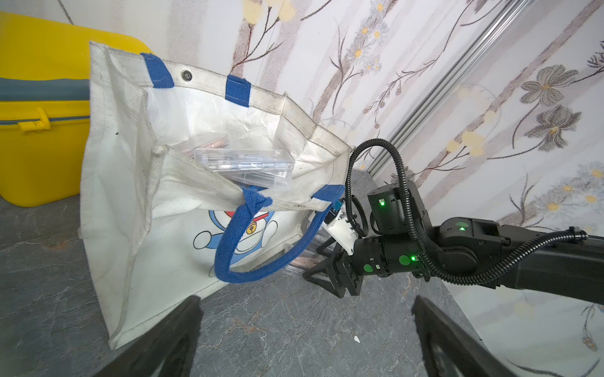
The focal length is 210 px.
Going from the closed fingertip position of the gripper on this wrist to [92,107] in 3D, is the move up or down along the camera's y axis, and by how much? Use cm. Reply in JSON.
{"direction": "up", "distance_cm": 11.5}

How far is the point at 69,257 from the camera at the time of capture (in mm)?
245

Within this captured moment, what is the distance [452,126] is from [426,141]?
0.09 metres

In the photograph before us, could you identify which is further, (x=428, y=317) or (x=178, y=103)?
(x=178, y=103)

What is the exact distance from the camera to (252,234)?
317 mm

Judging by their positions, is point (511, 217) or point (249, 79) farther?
point (511, 217)

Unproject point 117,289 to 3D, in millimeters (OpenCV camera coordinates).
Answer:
(-211, 107, 234)

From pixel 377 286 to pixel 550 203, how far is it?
18.96 inches

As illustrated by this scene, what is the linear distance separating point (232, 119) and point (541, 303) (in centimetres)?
82.6

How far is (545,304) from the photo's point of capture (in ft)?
1.72

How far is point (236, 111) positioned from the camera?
34.0 centimetres

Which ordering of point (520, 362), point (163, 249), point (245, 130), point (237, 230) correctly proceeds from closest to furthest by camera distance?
point (237, 230) → point (163, 249) → point (245, 130) → point (520, 362)

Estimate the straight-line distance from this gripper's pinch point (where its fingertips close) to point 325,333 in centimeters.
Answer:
30.9

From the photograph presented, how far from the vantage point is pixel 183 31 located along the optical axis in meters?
0.40

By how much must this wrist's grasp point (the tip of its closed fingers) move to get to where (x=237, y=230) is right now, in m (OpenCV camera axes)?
(-0.060, -0.015, 0.084)

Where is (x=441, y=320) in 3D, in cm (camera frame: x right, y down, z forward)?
(4.7, 4.4, 7.3)

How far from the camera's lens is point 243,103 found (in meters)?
0.33

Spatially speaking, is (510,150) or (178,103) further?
(510,150)

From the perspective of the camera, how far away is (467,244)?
0.819ft

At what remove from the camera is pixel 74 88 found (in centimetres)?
21.8

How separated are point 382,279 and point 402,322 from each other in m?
0.09

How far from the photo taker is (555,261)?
21.4cm

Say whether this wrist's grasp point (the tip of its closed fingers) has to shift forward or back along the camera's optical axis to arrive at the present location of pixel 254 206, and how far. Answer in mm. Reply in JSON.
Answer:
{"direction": "forward", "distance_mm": 76}

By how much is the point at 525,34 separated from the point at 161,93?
2.917 feet

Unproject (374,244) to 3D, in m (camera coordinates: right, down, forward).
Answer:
(0.101, 0.082, 0.318)

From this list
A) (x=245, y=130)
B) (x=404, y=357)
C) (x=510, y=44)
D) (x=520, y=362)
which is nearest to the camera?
(x=245, y=130)

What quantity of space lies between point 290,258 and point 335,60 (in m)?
0.48
